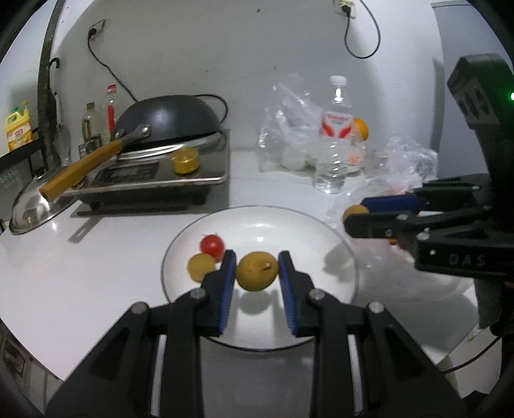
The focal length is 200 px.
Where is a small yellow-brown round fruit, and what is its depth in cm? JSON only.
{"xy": [257, 269], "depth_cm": 10.7}
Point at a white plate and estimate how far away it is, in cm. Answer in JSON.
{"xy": [320, 253], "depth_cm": 20.0}
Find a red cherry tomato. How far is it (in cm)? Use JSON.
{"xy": [213, 246], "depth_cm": 18.5}
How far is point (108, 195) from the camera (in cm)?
26.3
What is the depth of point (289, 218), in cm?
23.6
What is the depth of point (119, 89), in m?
0.502
